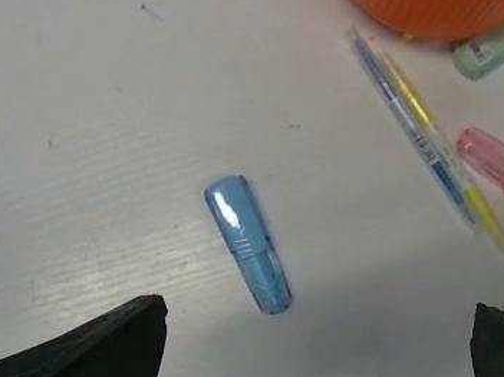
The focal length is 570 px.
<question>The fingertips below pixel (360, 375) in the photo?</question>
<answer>No</answer>
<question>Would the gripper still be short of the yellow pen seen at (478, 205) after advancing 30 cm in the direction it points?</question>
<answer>No</answer>
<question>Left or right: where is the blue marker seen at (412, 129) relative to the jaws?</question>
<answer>Right</answer>
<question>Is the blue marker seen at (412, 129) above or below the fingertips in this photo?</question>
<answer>Above</answer>
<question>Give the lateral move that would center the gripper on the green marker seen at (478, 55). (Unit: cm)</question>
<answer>9.3 cm to the right</answer>
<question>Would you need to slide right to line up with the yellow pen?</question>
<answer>Yes</answer>
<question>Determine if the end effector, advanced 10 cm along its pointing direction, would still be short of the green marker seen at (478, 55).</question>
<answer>Yes</answer>
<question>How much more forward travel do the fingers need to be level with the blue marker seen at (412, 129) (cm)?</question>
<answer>20.2 cm</answer>
